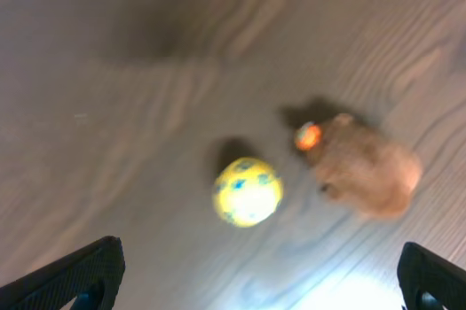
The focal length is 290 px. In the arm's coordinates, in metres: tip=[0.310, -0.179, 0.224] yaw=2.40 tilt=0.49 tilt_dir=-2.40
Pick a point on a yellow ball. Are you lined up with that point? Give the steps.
Yellow ball: at (248, 186)
Spot straight below the gripper: (248, 206)
Gap right in the picture ≈ -0.001 m
Gap up in the picture ≈ 0.018 m
Picture right, in the arm's axes = (cos(yaw), sin(yaw)) = (cos(2.40), sin(2.40)) = (-0.737, 0.675)
Picture up, in the arm's axes = (-sin(yaw), cos(yaw)) = (-0.675, -0.737)
Move = gap right · picture right + gap up · picture up = -0.001 · (-0.737, 0.675) + 0.018 · (-0.675, -0.737) = (-0.011, -0.014) m
New position = tip + move = (0.310, -0.179) + (-0.011, -0.014) = (0.299, -0.193) m
Length of the move = √((-0.011)² + (-0.014)²) = 0.018 m
Lined up (within 0.02 m)? 0.018 < 0.02, so yes
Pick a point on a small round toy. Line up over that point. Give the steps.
Small round toy: at (309, 134)
Spot straight below the gripper: (248, 206)
Gap right in the picture ≈ 0.060 m
Gap up in the picture ≈ 0.070 m
Picture right, in the arm's axes = (cos(yaw), sin(yaw)) = (cos(2.40), sin(2.40)) = (-0.737, 0.675)
Picture up, in the arm's axes = (-sin(yaw), cos(yaw)) = (-0.675, -0.737)
Move = gap right · picture right + gap up · picture up = 0.060 · (-0.737, 0.675) + 0.070 · (-0.675, -0.737) = (-0.091, -0.011) m
New position = tip + move = (0.310, -0.179) + (-0.091, -0.011) = (0.219, -0.190) m
Length of the move = √((-0.091)² + (-0.011)²) = 0.092 m
Lined up before the move (within 0.02 m)? 0.092 ≥ 0.02, so no
